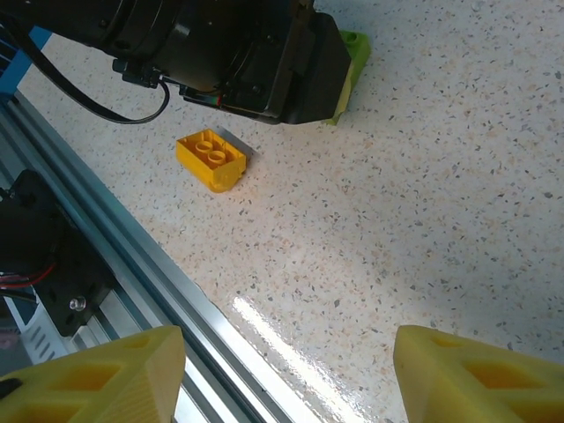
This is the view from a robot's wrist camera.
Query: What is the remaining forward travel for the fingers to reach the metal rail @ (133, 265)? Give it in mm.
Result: 184
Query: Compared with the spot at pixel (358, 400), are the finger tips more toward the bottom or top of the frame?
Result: top
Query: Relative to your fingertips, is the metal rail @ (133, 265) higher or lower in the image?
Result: higher
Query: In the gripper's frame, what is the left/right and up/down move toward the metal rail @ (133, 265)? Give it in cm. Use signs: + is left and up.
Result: [+13, -10]
